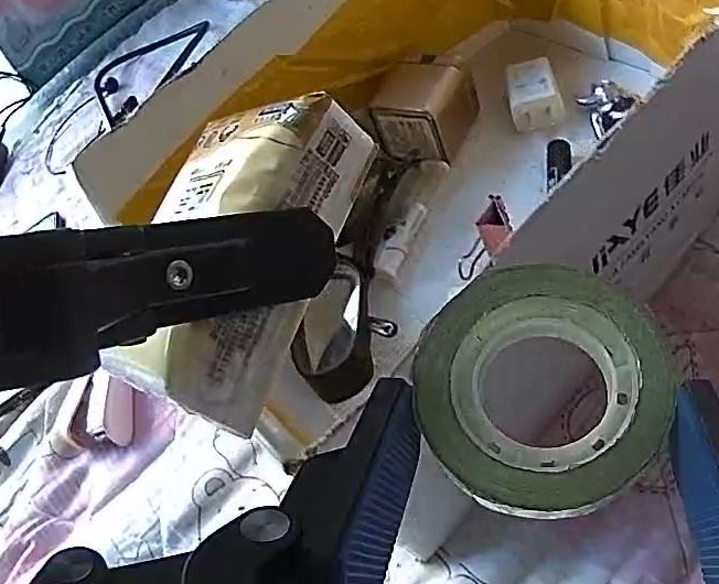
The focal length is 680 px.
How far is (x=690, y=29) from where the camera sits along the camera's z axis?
12.75 inches

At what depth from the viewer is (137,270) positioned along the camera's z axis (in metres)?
0.111

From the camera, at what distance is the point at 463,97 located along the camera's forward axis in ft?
1.264

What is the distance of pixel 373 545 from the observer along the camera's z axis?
0.092m

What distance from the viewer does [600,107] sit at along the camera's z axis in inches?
14.21

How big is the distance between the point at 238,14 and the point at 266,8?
304mm

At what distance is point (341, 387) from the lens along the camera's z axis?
1.032ft

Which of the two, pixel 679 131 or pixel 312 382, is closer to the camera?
pixel 679 131

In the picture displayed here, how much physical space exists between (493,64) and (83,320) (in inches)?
15.81

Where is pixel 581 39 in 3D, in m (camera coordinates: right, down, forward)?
(0.141, -0.167, 0.406)

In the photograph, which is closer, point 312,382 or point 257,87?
point 312,382

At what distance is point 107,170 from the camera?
0.335 metres

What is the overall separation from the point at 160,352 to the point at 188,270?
0.064 ft

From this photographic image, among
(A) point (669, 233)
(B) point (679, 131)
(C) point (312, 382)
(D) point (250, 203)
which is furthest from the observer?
(C) point (312, 382)

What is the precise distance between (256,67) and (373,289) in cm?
14.0

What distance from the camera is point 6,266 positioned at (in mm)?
79

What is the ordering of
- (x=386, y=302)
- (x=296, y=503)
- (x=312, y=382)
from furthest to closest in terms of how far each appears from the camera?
(x=386, y=302) → (x=312, y=382) → (x=296, y=503)

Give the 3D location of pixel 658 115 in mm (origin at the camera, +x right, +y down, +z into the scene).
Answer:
(101, -61, 210)

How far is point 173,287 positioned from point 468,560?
7.69 inches

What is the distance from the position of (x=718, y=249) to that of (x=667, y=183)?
82 mm

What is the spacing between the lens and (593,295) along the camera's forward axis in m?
0.126

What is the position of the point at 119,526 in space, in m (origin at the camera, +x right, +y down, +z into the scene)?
(-0.134, 0.124, 0.335)

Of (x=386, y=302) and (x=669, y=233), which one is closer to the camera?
(x=669, y=233)
